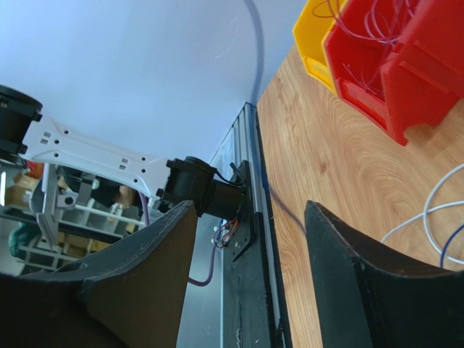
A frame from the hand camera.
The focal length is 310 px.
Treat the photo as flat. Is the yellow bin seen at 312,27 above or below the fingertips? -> above
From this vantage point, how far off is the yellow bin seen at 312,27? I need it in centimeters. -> 41.1 cm
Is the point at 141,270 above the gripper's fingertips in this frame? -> no
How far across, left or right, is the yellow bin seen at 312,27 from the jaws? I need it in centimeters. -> 8.4 cm to the right
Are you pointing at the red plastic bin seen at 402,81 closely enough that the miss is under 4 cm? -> no
